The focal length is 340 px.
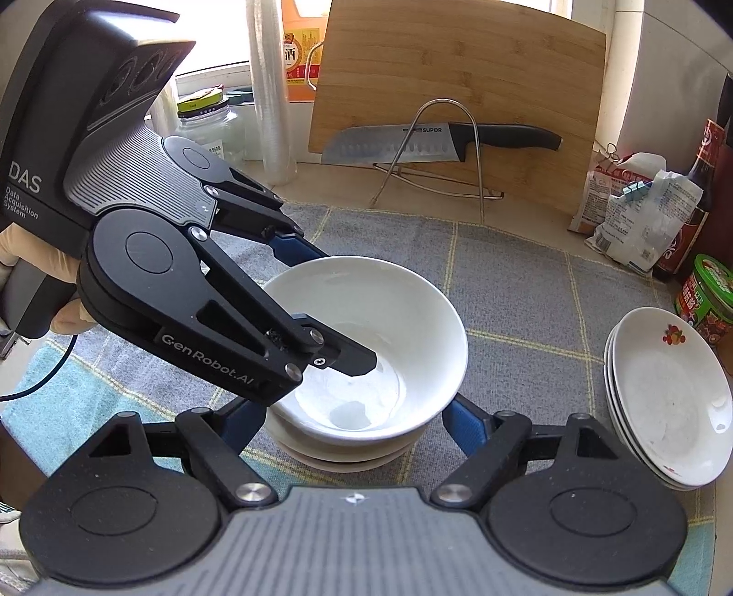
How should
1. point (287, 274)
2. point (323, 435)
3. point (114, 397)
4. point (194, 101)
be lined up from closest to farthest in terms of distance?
1. point (323, 435)
2. point (287, 274)
3. point (114, 397)
4. point (194, 101)

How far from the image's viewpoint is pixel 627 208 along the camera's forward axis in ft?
1.02

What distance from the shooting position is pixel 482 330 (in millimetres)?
288

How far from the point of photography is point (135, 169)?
0.10 metres

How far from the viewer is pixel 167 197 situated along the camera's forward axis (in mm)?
112

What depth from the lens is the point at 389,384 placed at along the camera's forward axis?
0.571 feet

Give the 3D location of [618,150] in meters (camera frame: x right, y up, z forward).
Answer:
(0.374, 0.233, 0.332)

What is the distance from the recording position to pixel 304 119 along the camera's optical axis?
461mm

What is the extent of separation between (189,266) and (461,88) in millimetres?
372

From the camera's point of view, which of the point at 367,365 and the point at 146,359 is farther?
the point at 146,359

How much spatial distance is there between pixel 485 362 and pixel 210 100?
484mm

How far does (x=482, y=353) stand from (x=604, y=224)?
268mm

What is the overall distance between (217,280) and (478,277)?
28.0 centimetres

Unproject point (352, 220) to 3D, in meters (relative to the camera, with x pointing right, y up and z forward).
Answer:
(-0.003, 0.110, 0.389)

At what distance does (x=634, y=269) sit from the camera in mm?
332

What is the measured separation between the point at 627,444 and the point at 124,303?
299mm

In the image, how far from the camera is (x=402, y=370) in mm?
177

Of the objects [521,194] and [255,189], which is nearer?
[255,189]

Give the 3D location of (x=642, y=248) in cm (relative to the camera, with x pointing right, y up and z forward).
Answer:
(36.4, 8.4, 31.1)

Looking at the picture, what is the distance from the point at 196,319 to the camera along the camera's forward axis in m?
0.09

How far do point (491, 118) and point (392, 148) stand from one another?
0.13 m

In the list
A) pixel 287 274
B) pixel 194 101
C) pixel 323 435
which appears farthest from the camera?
pixel 194 101

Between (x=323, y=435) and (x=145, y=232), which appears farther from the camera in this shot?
(x=323, y=435)
